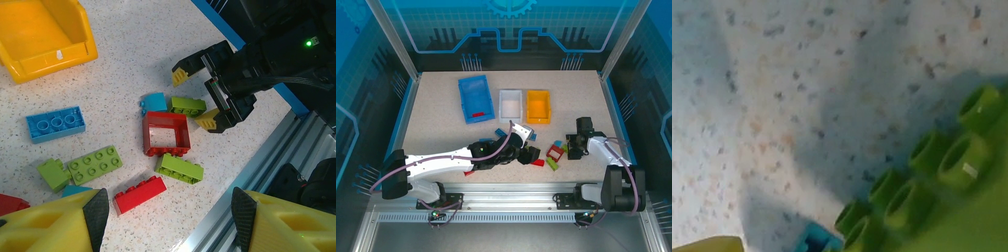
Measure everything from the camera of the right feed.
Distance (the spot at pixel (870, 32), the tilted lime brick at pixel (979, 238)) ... 46 mm
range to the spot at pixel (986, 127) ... 84 mm
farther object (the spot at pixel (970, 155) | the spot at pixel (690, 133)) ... The spot at pixel (690, 133)
